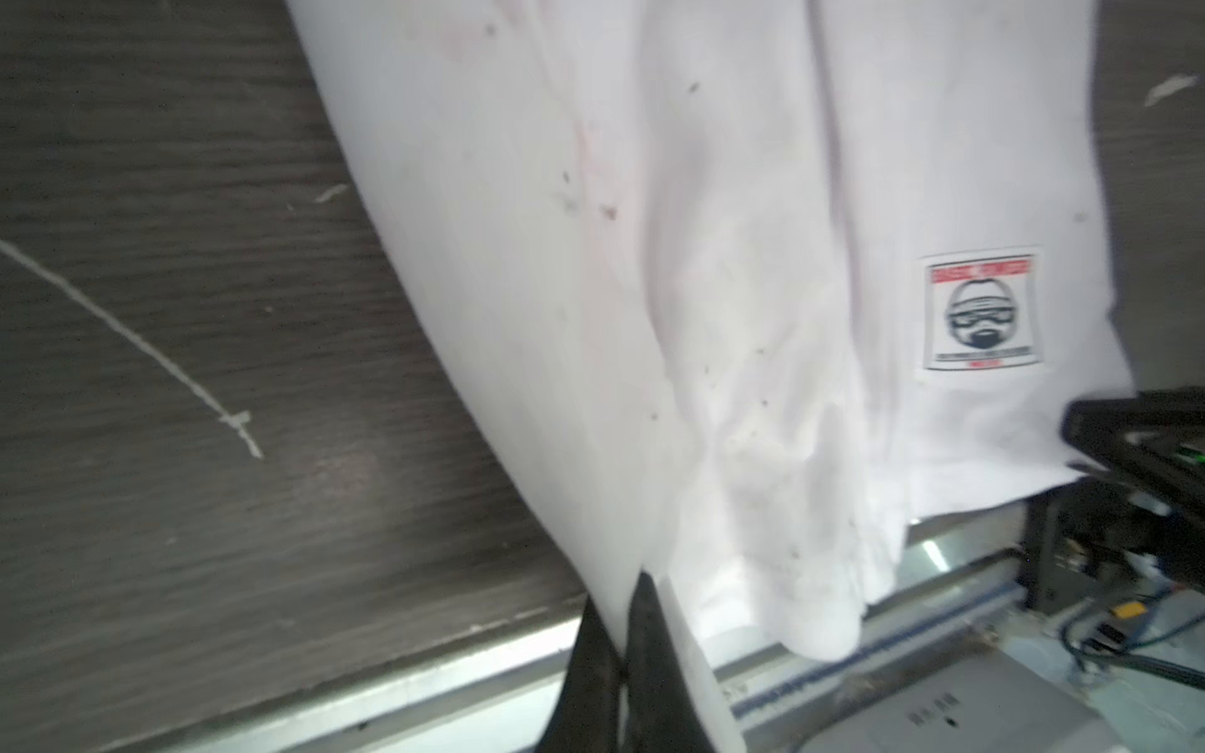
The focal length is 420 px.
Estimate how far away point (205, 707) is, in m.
0.105
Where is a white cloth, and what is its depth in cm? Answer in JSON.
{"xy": [671, 194], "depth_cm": 10.2}
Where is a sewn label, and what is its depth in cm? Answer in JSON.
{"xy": [981, 312], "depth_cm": 13.6}
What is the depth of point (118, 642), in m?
0.097
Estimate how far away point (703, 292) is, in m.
0.108
